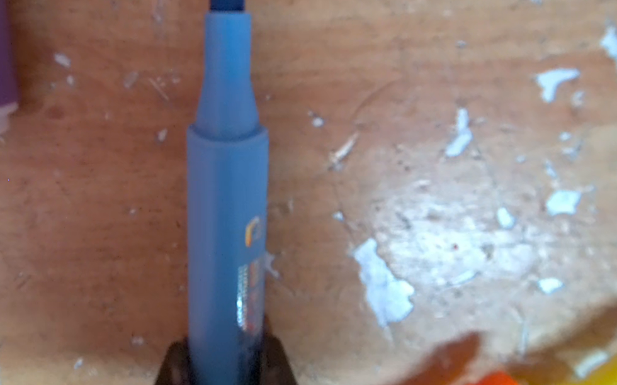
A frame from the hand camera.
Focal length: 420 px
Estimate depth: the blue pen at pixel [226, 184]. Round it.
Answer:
3 inches
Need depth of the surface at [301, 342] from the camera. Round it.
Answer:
4 inches
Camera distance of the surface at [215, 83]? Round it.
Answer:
3 inches
